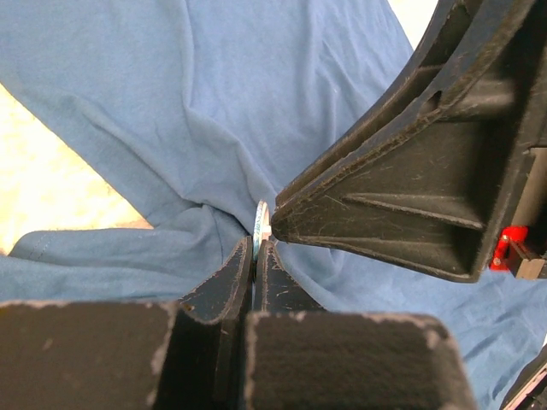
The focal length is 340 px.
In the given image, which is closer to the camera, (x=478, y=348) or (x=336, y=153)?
(x=336, y=153)

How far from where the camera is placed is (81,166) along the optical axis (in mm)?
245

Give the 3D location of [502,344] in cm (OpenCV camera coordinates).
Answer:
(24.3, 14.5, 34.9)

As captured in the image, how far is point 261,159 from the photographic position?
0.305 metres

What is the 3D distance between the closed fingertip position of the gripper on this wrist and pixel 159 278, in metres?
0.107

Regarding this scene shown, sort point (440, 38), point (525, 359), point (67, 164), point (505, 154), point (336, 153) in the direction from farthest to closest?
1. point (525, 359)
2. point (67, 164)
3. point (336, 153)
4. point (440, 38)
5. point (505, 154)

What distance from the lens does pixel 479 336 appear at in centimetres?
34.4

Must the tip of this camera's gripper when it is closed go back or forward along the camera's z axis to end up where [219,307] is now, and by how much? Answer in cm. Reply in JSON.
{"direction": "back", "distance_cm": 7.3}

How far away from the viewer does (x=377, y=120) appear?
134mm

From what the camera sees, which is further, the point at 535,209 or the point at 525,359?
the point at 525,359

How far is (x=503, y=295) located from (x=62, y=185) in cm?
45.0

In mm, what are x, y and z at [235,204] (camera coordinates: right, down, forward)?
(-27, -2, 247)

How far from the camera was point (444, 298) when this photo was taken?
1.130ft

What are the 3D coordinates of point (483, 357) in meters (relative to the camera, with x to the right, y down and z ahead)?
(0.215, 0.153, 0.336)

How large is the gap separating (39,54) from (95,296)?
0.623 ft

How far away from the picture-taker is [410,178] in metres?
0.115

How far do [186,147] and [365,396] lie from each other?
270 mm

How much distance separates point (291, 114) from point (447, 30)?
22.0 cm

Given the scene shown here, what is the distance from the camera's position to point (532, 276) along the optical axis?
4.37 inches

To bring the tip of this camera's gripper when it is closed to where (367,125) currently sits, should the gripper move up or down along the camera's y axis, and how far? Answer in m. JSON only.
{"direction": "up", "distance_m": 0.051}

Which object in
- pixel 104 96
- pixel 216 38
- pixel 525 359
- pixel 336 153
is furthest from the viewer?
pixel 525 359

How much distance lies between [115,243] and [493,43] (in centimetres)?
22.4

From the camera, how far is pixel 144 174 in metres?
0.257

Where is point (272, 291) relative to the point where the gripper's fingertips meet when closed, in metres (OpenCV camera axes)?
(0.006, 0.005, -0.061)

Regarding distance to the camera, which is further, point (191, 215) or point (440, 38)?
point (191, 215)

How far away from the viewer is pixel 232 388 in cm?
6.5
